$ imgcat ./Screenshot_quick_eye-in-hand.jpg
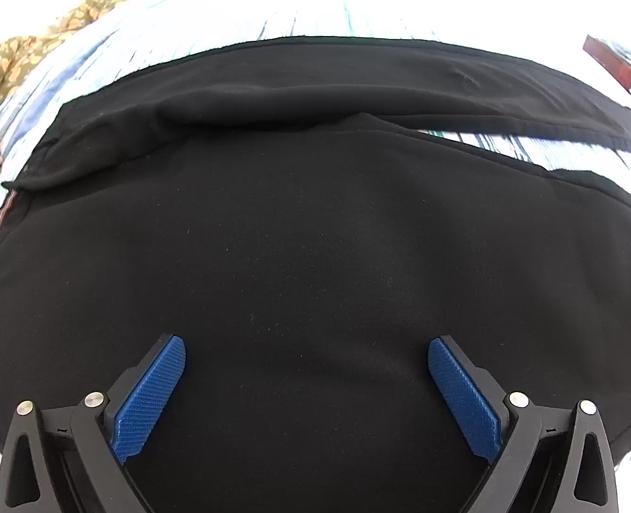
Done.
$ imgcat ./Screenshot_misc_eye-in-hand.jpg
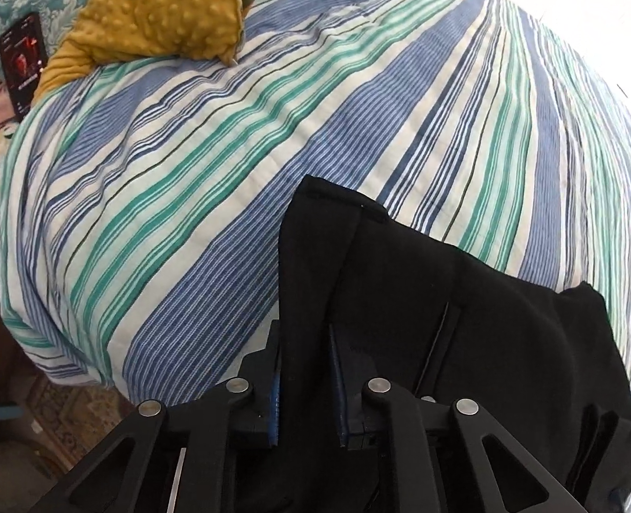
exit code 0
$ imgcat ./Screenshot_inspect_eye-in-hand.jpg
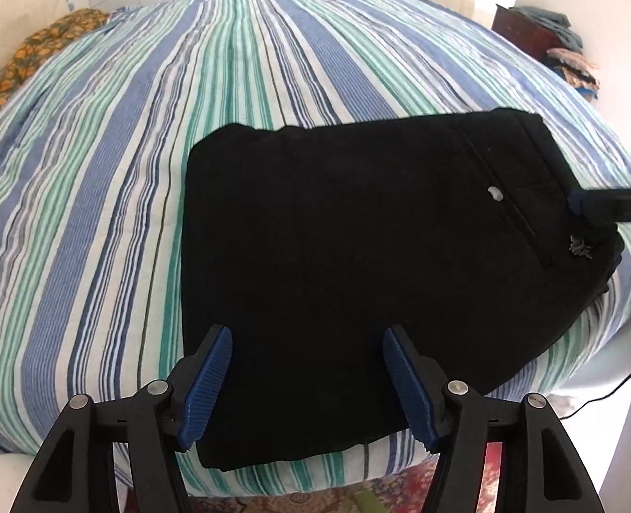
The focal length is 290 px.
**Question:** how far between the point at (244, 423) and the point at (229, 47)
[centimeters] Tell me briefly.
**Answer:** About 54.8 cm apart.

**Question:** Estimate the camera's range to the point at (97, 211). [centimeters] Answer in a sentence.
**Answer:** The point at (97, 211) sits about 21.9 cm away.

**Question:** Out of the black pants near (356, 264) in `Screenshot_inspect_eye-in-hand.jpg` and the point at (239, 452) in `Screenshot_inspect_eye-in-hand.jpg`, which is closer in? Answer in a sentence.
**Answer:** It's the point at (239, 452) in `Screenshot_inspect_eye-in-hand.jpg`.

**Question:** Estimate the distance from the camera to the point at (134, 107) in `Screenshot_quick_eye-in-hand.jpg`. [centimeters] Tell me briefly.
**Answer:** Roughly 15.0 cm.

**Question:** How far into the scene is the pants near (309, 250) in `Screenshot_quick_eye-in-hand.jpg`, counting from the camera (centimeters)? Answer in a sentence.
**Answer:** That's 11.6 cm.

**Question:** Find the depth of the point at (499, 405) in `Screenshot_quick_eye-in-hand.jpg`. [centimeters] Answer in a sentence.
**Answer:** I'd estimate 5.9 cm.

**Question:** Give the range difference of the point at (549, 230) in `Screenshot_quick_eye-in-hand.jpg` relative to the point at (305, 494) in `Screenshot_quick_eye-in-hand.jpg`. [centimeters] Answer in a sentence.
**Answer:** The gap is 4.6 cm.

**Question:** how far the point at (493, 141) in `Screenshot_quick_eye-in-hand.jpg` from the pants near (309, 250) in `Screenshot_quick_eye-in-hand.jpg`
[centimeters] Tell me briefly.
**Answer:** Around 16.4 cm.

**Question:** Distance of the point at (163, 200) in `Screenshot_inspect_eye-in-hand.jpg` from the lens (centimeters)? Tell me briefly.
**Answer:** Depth: 22.6 cm.

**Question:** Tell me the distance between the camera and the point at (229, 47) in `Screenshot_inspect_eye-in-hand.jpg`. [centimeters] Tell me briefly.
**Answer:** Estimated at 40.1 cm.

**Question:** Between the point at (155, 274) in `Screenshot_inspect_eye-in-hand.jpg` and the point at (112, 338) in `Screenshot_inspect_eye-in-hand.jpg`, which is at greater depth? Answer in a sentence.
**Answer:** My answer is the point at (155, 274) in `Screenshot_inspect_eye-in-hand.jpg`.

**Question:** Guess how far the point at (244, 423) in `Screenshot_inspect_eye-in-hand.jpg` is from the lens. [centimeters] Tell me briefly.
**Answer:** 11.7 cm, roughly.

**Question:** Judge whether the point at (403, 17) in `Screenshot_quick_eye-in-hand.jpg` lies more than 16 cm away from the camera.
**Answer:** Yes

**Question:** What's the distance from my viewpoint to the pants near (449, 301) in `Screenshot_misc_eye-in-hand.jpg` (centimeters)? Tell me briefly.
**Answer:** About 13.5 cm.

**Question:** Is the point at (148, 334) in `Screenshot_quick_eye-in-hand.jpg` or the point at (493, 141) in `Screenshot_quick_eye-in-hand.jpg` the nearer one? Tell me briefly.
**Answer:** The point at (148, 334) in `Screenshot_quick_eye-in-hand.jpg`.

